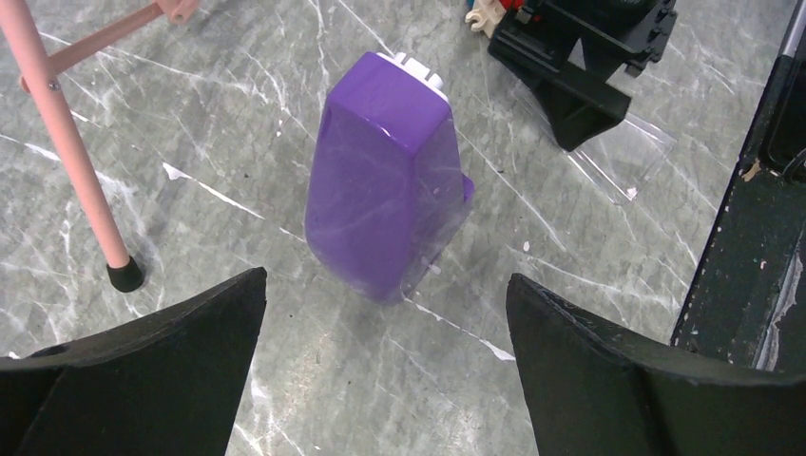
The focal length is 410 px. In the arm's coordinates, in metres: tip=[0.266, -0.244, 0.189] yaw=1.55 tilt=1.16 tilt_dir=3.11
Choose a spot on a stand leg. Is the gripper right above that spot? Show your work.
Stand leg: at (116, 258)
Going straight down, the gripper lands at: (387, 314)
Offset right in the image ≈ -0.193 m
Offset up in the image ≈ 0.032 m
Image right, in the arm's axes = (cos(yaw), sin(yaw)) = (cos(1.55), sin(1.55)) = (0.021, 1.000)
Image up, in the arm's axes = (-sin(yaw), cos(yaw)) = (-1.000, 0.021)
Move = offset right · image right + offset up · image up = -0.193 · (0.021, 1.000) + 0.032 · (-1.000, 0.021) = (-0.036, -0.192) m
New position = tip + move = (0.266, -0.244) + (-0.036, -0.192) = (0.230, -0.436) m
Distance to move = √((-0.036)² + (-0.192)²) = 0.195 m
Lined up (within 0.02 m)? 0.195 ≥ 0.02, so no
